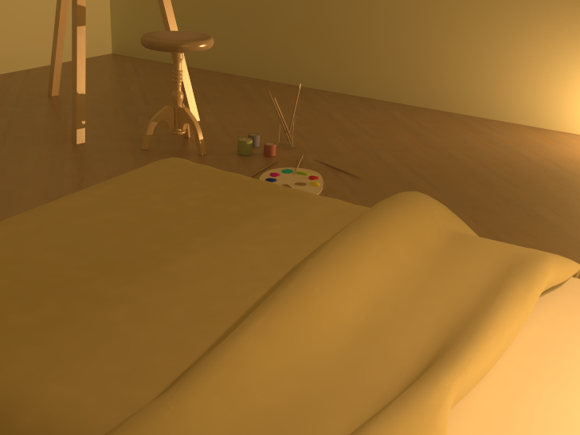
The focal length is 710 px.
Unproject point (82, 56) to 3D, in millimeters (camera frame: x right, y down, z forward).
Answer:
(-1037, -806, 3498)

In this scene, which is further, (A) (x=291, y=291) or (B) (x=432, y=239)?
(B) (x=432, y=239)

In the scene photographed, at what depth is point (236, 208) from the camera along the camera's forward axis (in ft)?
5.79

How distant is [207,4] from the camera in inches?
205

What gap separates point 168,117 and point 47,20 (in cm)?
226

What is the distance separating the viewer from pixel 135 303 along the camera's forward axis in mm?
1302

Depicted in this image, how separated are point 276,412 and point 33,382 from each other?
1.24 ft

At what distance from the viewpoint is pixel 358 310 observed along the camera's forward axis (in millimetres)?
1313

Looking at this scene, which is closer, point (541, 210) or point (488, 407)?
point (488, 407)

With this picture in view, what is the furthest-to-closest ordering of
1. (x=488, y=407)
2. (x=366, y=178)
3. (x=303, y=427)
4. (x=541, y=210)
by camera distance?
(x=366, y=178) > (x=541, y=210) > (x=488, y=407) > (x=303, y=427)

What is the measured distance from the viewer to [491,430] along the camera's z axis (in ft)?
3.61

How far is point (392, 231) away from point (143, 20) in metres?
4.52

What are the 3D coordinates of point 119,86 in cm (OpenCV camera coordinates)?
(-116, -89, 475)

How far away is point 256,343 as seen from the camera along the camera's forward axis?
43.7 inches

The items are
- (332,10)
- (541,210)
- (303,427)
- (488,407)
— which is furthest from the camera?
(332,10)

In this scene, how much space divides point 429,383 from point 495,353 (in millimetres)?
230

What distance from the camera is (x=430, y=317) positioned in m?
1.33

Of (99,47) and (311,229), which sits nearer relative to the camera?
(311,229)

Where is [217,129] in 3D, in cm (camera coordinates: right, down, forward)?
(-41, -49, 392)

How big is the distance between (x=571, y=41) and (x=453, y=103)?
749 millimetres

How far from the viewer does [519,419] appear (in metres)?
1.13

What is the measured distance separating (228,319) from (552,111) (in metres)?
3.50

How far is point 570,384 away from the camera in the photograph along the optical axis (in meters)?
1.23
